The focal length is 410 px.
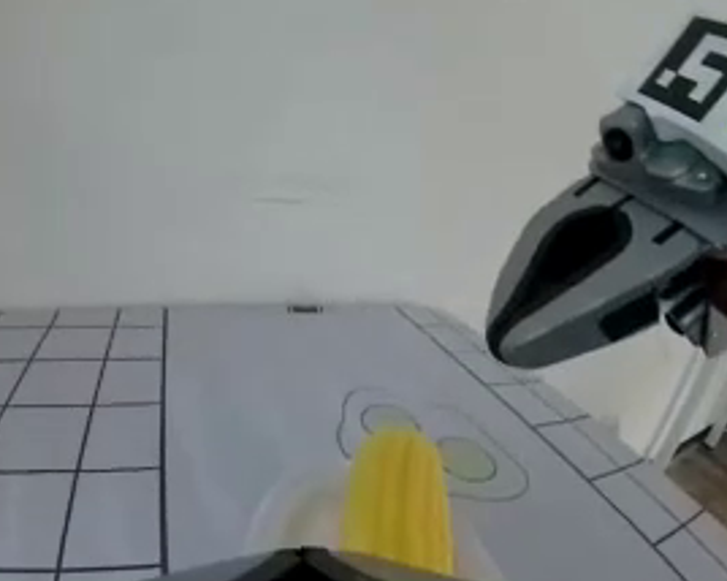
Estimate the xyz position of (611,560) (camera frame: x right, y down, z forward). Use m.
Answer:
(0.161, 0.158, 0.206)

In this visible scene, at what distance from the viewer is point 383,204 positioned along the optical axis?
0.513m

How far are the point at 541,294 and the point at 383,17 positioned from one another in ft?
1.257

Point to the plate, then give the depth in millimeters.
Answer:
[288, 528], 187 millimeters

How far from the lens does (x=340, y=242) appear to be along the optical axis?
0.504 meters

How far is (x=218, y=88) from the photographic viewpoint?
15.17 inches

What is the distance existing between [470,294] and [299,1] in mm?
444

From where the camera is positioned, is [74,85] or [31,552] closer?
[31,552]

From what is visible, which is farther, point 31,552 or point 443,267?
point 443,267

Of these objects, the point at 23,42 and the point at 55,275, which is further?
the point at 55,275

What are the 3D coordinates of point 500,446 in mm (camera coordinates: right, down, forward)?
(109, 117, 301)

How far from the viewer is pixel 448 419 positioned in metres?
0.324

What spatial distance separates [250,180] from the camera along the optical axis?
43.2 cm

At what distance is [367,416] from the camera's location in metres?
0.307

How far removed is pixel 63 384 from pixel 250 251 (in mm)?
252

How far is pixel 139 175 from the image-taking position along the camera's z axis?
376 millimetres

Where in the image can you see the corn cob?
(402, 495)

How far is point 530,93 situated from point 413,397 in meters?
0.463

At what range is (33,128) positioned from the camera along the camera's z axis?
0.312 m
